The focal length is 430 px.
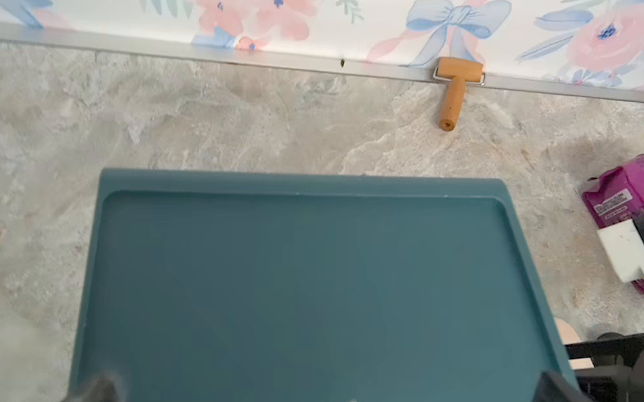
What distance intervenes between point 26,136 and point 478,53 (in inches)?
22.06

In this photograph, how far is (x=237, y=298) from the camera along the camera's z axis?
0.18 metres

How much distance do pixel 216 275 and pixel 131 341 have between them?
3.6cm

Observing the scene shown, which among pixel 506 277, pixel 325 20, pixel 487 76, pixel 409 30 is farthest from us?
pixel 487 76

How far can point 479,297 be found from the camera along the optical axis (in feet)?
0.67

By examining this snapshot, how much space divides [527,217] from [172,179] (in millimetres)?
463

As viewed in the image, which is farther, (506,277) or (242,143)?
(242,143)

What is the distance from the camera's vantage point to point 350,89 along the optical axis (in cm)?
53.3

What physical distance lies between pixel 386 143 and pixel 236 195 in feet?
1.14

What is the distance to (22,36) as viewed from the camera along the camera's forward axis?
1.435 ft

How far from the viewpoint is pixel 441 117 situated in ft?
1.74

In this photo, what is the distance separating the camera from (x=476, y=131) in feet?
1.85

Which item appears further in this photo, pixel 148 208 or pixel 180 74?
pixel 180 74

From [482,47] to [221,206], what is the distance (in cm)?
53.4

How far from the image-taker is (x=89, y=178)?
1.312ft

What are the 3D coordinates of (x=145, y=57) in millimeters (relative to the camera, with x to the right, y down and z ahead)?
(-197, -151, 469)

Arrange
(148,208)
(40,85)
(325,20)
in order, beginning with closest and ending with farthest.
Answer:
(148,208) < (40,85) < (325,20)

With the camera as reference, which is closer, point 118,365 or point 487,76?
point 118,365

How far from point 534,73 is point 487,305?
57.5 cm

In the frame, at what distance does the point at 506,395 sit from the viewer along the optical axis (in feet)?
0.62

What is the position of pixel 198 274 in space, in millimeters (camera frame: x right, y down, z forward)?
(-49, 26, 176)

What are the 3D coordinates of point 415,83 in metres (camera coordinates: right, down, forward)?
(0.126, -0.151, 0.570)

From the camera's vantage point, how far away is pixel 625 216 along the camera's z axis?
0.52 meters
